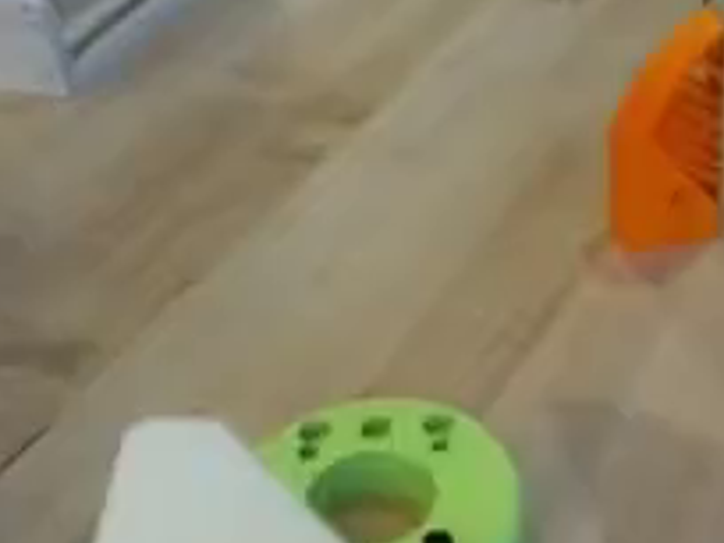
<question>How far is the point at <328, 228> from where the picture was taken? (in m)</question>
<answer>0.52 m, roughly.</answer>
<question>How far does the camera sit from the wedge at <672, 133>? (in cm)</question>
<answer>The depth is 45 cm.</answer>
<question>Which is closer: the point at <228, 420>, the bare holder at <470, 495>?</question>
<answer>The bare holder at <470, 495> is the nearer one.</answer>
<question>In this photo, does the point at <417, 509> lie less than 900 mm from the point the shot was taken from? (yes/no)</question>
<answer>Yes.</answer>
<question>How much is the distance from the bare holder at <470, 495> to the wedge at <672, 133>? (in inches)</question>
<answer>Best guess: 6 in.</answer>
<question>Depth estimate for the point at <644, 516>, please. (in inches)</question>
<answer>The point at <644, 516> sits about 15 in away.</answer>
